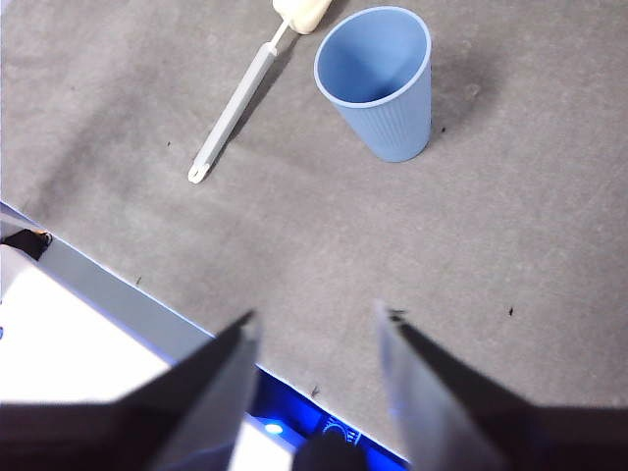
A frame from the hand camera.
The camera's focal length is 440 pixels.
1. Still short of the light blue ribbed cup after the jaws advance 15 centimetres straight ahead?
yes
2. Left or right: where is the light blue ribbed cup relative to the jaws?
right
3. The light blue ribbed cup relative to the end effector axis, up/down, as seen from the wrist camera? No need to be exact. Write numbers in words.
up: seven centimetres
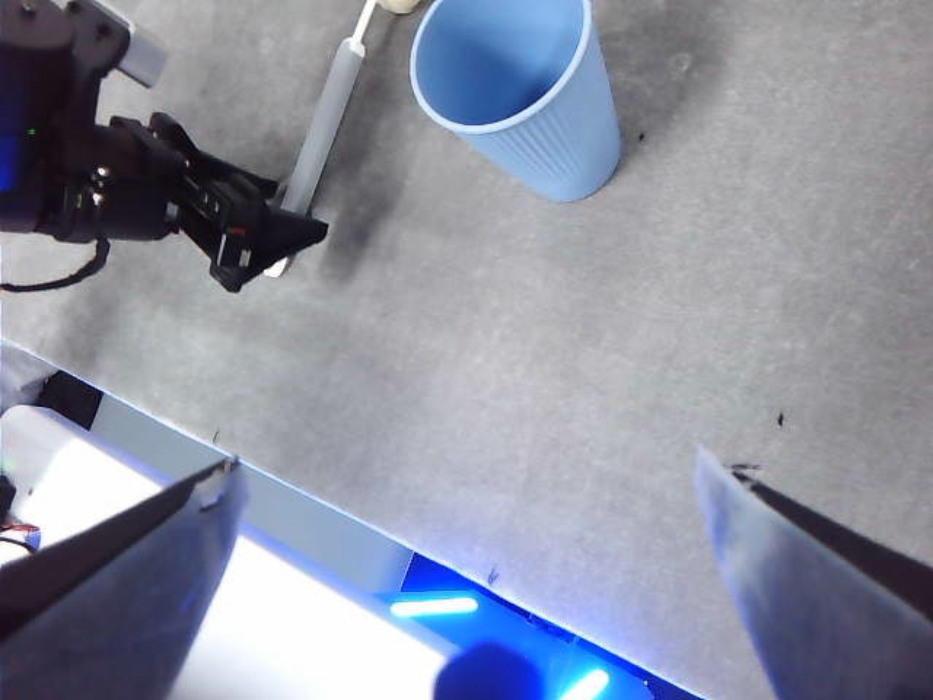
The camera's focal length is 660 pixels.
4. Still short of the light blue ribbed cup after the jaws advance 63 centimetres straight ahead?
no
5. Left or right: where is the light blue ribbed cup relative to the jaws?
right
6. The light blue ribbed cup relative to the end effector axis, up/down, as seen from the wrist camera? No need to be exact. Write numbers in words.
up: eight centimetres
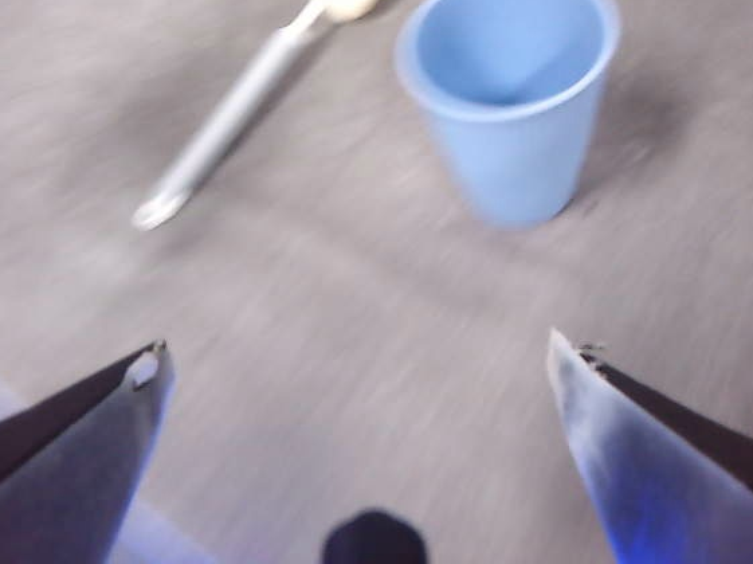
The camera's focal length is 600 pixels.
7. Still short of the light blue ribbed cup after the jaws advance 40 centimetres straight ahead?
no
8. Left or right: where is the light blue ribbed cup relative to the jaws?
right
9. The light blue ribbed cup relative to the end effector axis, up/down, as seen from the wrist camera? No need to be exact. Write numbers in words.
up: five centimetres
